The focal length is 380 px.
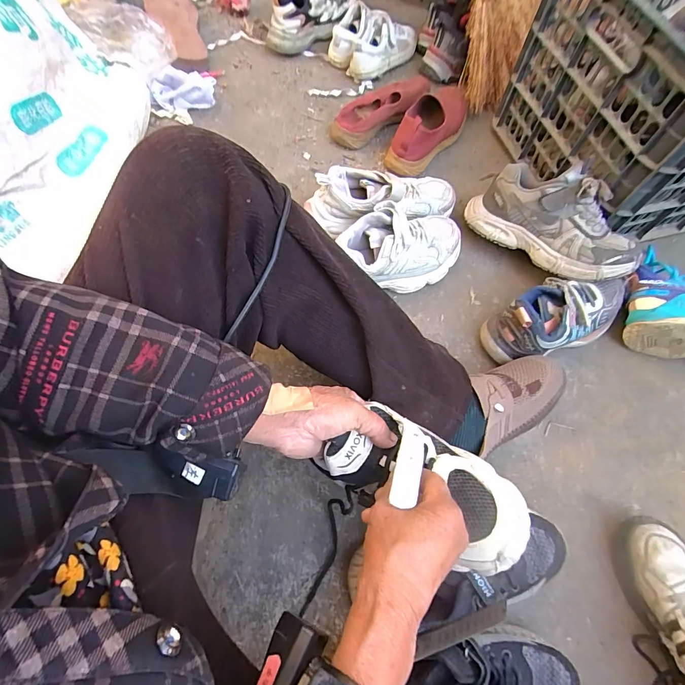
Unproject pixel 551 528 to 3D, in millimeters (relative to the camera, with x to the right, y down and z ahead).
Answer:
(230, 205, 417)

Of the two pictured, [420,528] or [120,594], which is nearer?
[120,594]

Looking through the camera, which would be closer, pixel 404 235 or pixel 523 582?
pixel 523 582

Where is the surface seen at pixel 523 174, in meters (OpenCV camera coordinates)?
(0.272, -0.252, 0.567)

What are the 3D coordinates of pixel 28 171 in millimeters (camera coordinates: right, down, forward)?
(-390, -212, 470)

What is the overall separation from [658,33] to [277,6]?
2.214ft

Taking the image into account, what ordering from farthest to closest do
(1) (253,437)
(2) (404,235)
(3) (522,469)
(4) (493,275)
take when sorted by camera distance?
(4) (493,275) > (2) (404,235) > (3) (522,469) > (1) (253,437)

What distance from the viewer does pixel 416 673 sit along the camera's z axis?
339mm

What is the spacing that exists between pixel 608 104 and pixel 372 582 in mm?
631

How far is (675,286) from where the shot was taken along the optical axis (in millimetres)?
510

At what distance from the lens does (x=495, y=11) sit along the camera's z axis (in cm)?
68.8

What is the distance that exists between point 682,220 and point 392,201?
1.627 ft

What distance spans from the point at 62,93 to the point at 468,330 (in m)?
0.70

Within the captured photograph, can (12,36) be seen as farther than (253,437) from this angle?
Yes

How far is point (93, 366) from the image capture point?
0.24 m

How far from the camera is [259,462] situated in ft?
1.54

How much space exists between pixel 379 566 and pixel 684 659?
354mm

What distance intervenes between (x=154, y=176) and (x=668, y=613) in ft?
2.02

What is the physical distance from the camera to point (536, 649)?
14.23 inches

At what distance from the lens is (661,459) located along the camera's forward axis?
489 mm

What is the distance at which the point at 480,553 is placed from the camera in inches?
12.04

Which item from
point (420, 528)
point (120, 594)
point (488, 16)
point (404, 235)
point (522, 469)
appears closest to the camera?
point (120, 594)

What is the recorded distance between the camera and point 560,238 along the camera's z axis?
1.738 ft
